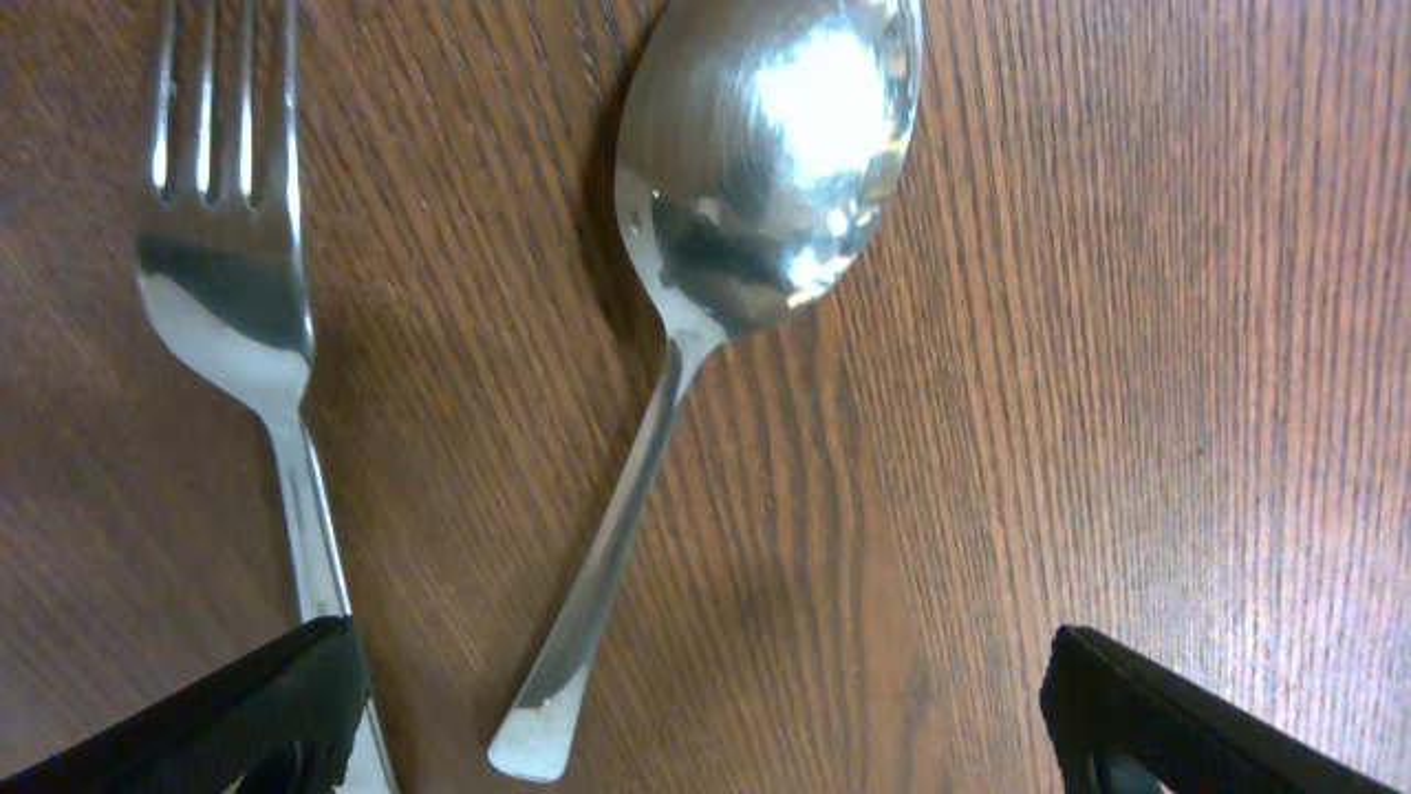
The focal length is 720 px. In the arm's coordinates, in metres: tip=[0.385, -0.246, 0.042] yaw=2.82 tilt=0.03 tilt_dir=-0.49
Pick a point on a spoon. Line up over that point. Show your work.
Spoon: at (777, 84)
Going straight down, the gripper lands at: (707, 469)
Error right in the picture ≈ 0.010 m
Error up in the picture ≈ 0.069 m
Picture right, in the arm's axes = (cos(yaw), sin(yaw)) = (cos(2.82), sin(2.82)) = (-0.949, 0.316)
Picture up, in the arm's axes = (-sin(yaw), cos(yaw)) = (-0.316, -0.949)
Move = error right · picture right + error up · picture up = 0.010 · (-0.949, 0.316) + 0.069 · (-0.316, -0.949) = (-0.031, -0.062) m
Target = tip + move = (0.385, -0.246) + (-0.031, -0.062) = (0.354, -0.308) m
Distance to move = √((-0.031)² + (-0.062)²) = 0.069 m
Lined up already (within 0.02 m)? 0.069 ≥ 0.02, so no
